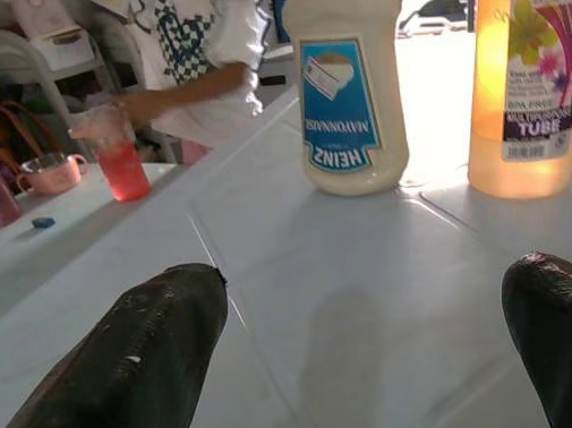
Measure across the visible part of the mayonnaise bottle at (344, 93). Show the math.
Real size ≈ 5.1 cm
Edges: (299, 95), (398, 91)
Size in pixels = √((398 - 299)² + (95 - 91)²) = 99 px
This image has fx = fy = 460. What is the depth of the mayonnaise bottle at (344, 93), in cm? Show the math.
Distance from the camera = focal length × real size / size in pixels = 460 × 5.1 / 99 = 23.7 cm
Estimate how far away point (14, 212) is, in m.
0.938
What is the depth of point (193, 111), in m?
1.039
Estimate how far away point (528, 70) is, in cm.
19.8
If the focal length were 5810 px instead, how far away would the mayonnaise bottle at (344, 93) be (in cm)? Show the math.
Distance from the camera = focal length × real size / size in pixels = 5810 × 5.1 / 99 = 299.3 cm
